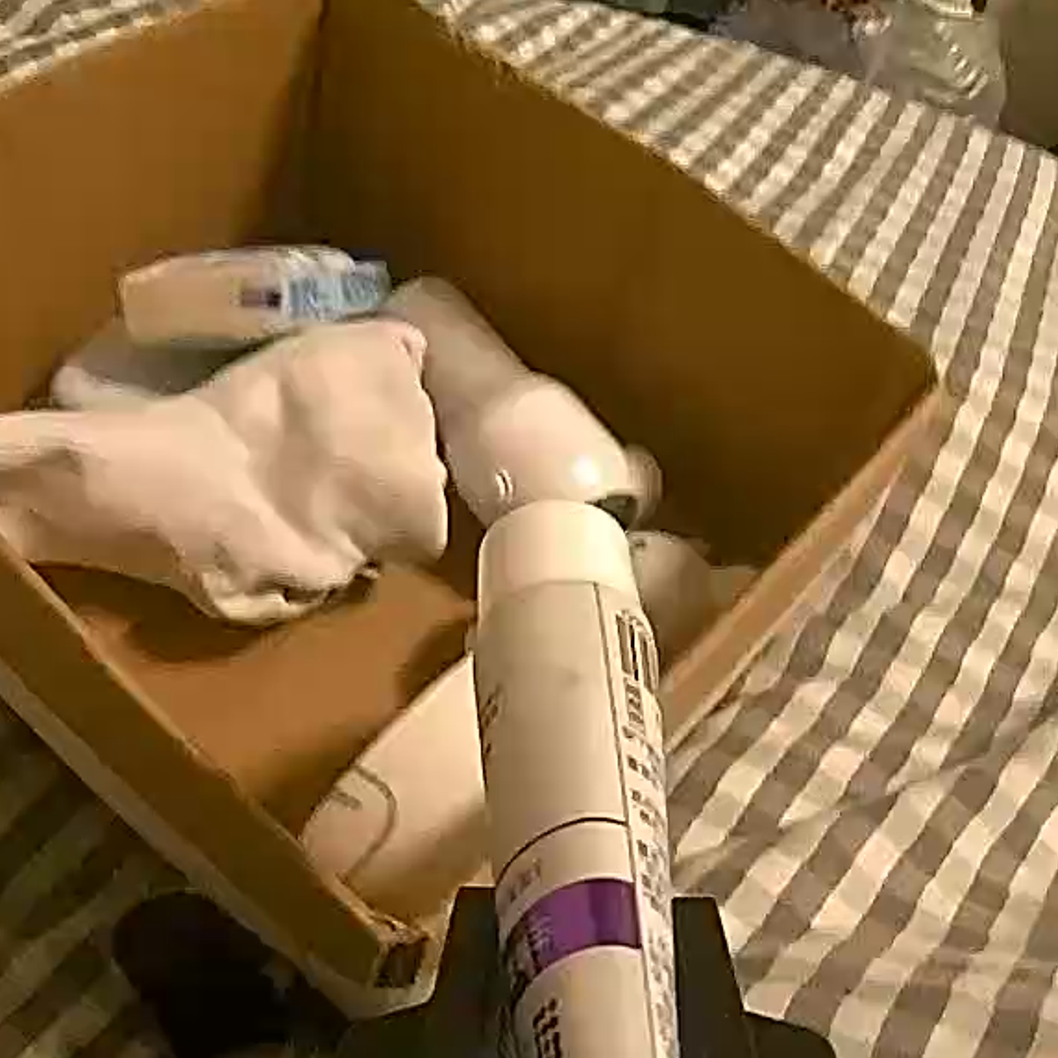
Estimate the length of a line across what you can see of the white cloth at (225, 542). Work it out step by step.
Physical size ≈ 6.2 cm
Edge pixels: (187, 393), (247, 624)
Size in pixels = √((247 − 187)² + (624 − 393)²) = 239 px
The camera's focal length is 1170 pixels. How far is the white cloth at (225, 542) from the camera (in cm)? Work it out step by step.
Depth = focal length × physical size ÷ size in pixels = 1170 × 6.2 ÷ 239 = 30.4 cm
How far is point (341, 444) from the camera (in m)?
0.283
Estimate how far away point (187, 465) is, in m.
0.276
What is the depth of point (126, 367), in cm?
30.8
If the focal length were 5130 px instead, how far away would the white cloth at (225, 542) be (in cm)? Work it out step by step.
Depth = focal length × physical size ÷ size in pixels = 5130 × 6.2 ÷ 239 = 133.1 cm
